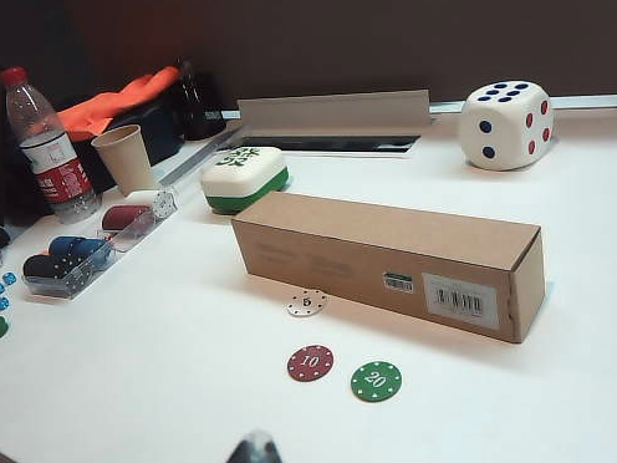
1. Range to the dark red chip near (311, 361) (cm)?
46.5cm
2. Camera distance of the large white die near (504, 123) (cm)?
62.5cm
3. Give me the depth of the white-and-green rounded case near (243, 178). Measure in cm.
69.6cm
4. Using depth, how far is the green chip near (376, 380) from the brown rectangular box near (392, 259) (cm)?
9.7cm
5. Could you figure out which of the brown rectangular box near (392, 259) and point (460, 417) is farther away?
the brown rectangular box near (392, 259)
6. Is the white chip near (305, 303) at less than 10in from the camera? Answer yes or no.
no
